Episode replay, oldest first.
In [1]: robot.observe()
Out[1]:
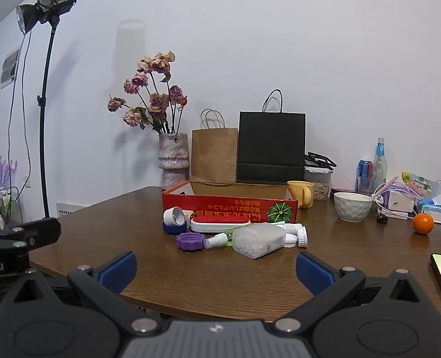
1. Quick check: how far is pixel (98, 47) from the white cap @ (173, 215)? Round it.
123cm.
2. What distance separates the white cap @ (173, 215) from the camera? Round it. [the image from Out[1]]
50cm.
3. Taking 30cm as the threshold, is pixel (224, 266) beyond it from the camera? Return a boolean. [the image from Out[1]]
True
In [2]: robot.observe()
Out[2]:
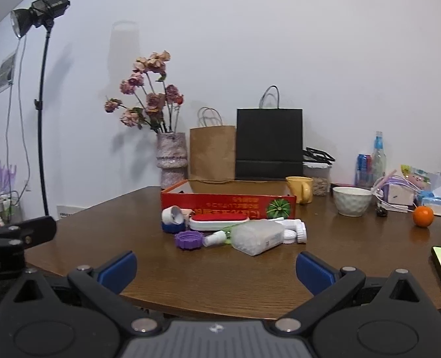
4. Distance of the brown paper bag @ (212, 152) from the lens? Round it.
99cm.
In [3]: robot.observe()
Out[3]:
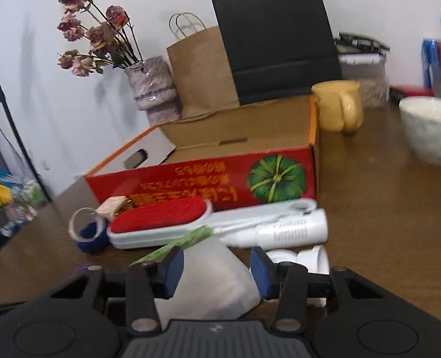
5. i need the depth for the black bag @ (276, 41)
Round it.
47cm.
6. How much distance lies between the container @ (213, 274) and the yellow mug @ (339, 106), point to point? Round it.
35cm.
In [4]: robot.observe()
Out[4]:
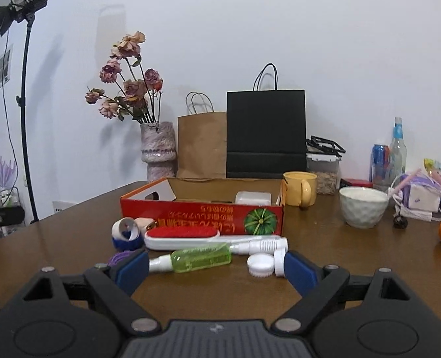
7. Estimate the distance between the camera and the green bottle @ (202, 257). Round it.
33cm.
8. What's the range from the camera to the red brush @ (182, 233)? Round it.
40cm.
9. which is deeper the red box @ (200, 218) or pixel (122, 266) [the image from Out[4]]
The red box @ (200, 218).
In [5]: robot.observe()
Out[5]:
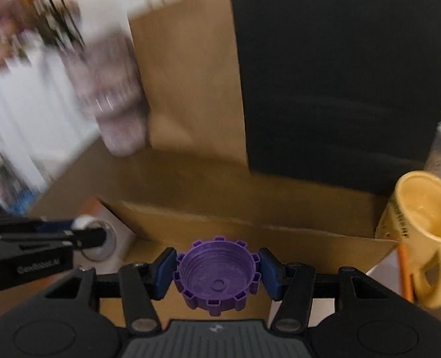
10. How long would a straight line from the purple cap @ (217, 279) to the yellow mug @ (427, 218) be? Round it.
22cm.
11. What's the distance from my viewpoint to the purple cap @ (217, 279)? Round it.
13cm.
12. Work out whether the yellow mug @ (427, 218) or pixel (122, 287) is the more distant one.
The yellow mug @ (427, 218).
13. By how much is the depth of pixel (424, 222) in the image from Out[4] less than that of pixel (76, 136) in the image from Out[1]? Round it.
81cm.
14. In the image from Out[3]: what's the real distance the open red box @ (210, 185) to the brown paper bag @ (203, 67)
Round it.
47cm.
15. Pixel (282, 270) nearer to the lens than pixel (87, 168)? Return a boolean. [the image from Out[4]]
True
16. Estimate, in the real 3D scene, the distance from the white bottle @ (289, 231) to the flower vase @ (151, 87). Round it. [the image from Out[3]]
62cm.
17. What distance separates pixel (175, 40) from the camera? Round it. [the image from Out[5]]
32cm.
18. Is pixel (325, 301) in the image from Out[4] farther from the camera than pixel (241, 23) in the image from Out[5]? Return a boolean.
False
